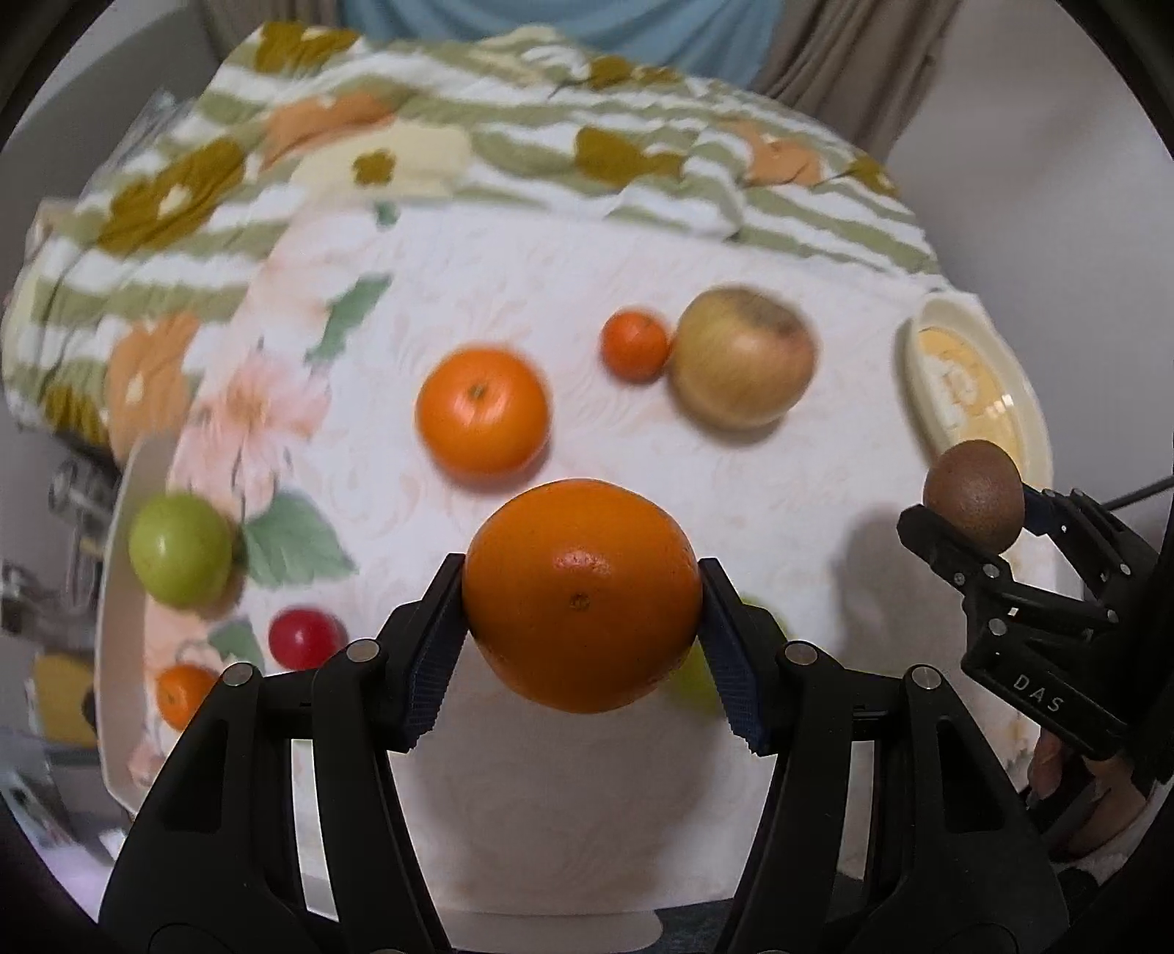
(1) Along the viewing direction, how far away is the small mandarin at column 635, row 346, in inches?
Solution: 8.5 in
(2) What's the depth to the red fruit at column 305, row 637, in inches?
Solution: 5.6 in
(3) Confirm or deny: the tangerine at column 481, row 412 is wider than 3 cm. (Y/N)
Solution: Y
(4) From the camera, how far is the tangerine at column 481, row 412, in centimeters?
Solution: 17.1 cm
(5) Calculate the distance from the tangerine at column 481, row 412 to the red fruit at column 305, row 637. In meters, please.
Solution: 0.117 m
